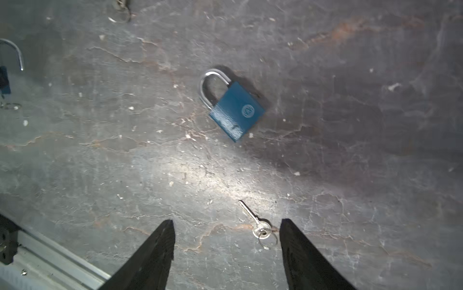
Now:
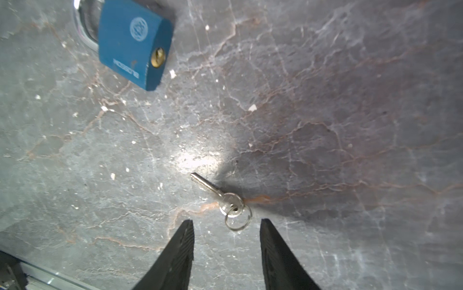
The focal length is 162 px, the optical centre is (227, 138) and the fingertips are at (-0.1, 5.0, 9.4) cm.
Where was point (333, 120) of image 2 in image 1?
[342, 196]
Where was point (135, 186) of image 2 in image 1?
[188, 196]
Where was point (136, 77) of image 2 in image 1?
[232, 134]
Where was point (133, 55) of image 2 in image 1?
[237, 123]
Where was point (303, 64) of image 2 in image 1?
[334, 161]
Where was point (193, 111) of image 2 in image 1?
[256, 161]
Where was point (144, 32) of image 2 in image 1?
[251, 114]
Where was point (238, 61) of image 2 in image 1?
[297, 145]
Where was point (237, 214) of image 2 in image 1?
[264, 237]
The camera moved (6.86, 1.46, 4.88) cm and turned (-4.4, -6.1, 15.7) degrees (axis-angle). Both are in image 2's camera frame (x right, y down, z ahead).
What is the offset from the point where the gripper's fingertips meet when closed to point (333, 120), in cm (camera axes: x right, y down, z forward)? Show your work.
Same point in image 1: (342, 196)
Lens distortion: small
With the camera's turn undone = (342, 196) rotated by (4.4, 6.1, -15.7) degrees = (379, 149)
Disparity in x = 379 - 333 = 46 px
Pixels from centre = 379 - 227 = 152 px
Depth = (focal length * move right - pixels from centre * move ahead) / disparity = (162 * 6.86 - 152 * 4.88) / 46 = (1111.32 - 741.76) / 46 = 369.56 / 46 = 8.0 cm
Right of the camera = (x - centre x) * depth / focal length = (333 - 227) * 8.0 / 162 = 5.2 cm
Down from the camera = (y - centre y) * depth / focal length = (120 - 138) * 8.0 / 162 = -0.9 cm
Offset = (right, down, depth) - fingertips = (5.2, -0.9, 8.0) - (-0.1, 5.0, 9.4) = (5.3, -5.9, -1.4) cm
Would closing now pinch that exact spot? no
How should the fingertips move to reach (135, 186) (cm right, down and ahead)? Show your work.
Same point in image 1: (188, 196)
Lens distortion: small
With the camera's turn undone = (188, 196) rotated by (4.4, 6.1, -15.7) degrees = (221, 187)
Disparity in x = 221 - 135 = 86 px
Pixels from centre = 221 - 227 = -6 px
Depth = (focal length * move right - pixels from centre * move ahead) / disparity = (162 * 6.86 - (-6) * 4.88) / 86 = (1111.32 - (-29.28)) / 86 = 1140.6 / 86 = 13.3 cm
Right of the camera ~ -7.5 cm
Down from the camera ~ 3.7 cm
Offset = (right, down, depth) - fingertips = (-7.5, 3.7, 13.3) - (-0.1, 5.0, 9.4) = (-7.4, -1.3, 3.9) cm
Would closing now pinch that exact spot? no
